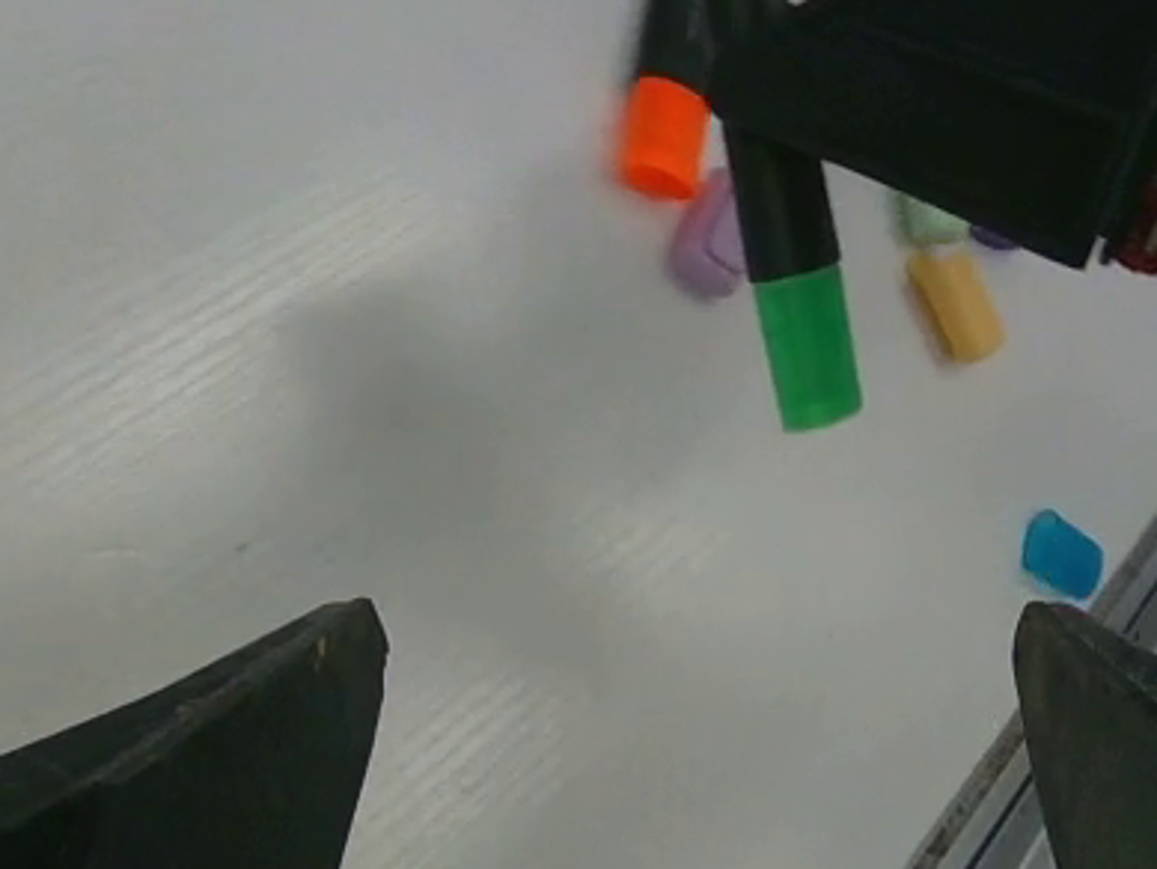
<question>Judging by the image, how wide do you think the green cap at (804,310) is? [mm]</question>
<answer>It's about 16 millimeters across.</answer>
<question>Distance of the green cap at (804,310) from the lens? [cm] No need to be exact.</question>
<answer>Approximately 23 centimeters.</answer>
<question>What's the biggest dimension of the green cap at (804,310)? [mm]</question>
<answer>Probably 30 millimeters.</answer>
